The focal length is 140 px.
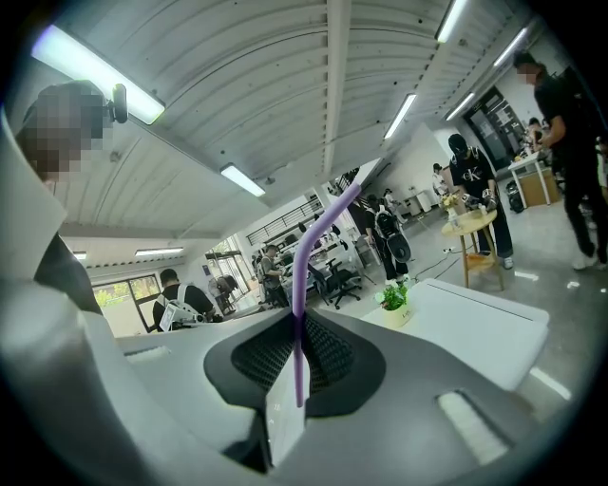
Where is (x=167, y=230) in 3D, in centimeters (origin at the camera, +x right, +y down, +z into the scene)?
(-297.3, -22.2, 250.8)

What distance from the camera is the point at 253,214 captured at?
4.21 meters

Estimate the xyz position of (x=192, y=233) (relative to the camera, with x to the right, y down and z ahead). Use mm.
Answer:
(-2919, -191, 3307)

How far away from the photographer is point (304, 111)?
1611 mm

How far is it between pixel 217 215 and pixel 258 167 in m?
1.75

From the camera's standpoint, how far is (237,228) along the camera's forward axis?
4.26 m

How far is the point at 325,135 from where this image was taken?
7.578 feet

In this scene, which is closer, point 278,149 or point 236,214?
point 278,149

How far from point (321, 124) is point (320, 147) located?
490mm

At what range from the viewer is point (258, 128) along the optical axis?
1.59 m

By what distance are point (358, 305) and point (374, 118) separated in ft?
11.61

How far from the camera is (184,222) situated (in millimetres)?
2662

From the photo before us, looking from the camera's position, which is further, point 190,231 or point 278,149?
point 190,231

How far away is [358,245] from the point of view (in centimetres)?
368.7

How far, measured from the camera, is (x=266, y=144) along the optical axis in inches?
77.03

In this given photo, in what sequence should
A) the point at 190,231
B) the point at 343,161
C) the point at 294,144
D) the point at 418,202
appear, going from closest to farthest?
the point at 294,144 < the point at 190,231 < the point at 343,161 < the point at 418,202

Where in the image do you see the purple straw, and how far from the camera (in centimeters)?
[302, 284], 10.0 centimeters

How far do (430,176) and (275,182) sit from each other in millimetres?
4540
